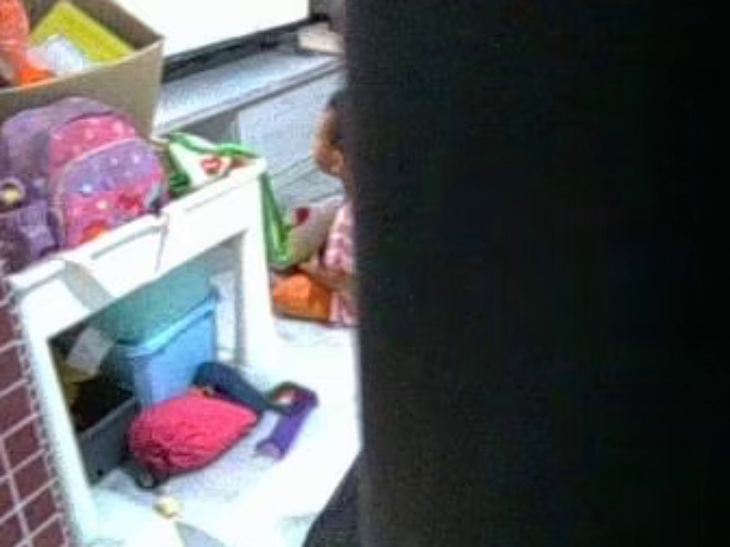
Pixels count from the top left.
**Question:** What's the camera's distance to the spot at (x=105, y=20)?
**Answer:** Its depth is about 1.372 meters.

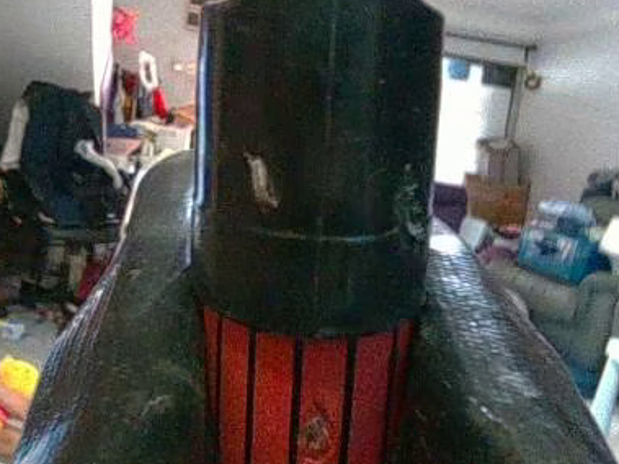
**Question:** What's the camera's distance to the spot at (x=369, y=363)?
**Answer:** Its depth is about 0.064 meters.

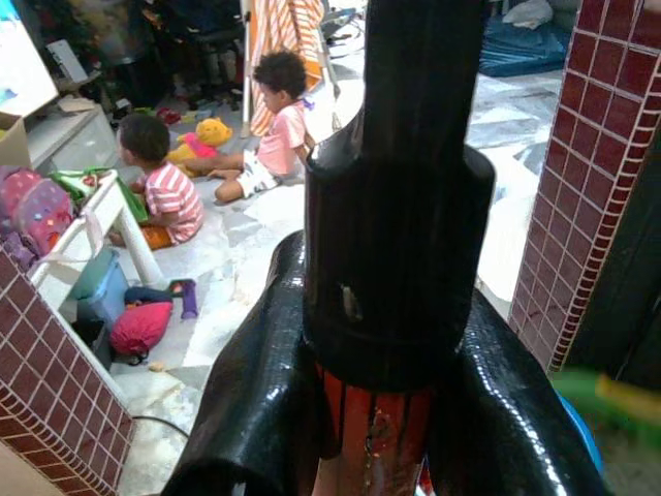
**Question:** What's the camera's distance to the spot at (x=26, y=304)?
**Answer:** Its depth is about 0.678 meters.

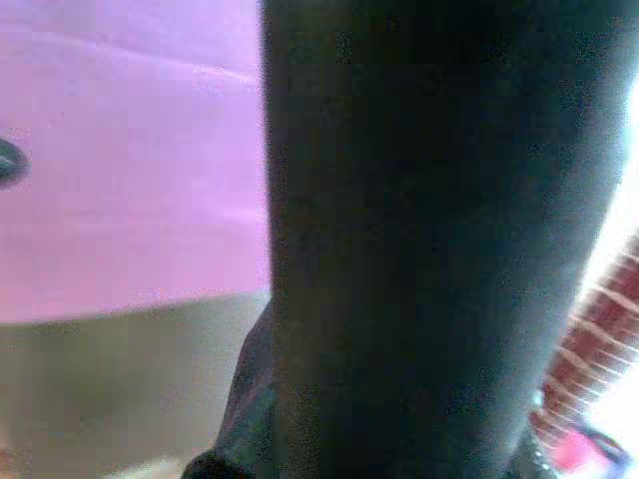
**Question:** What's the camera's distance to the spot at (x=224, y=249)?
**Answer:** Its depth is about 0.497 meters.

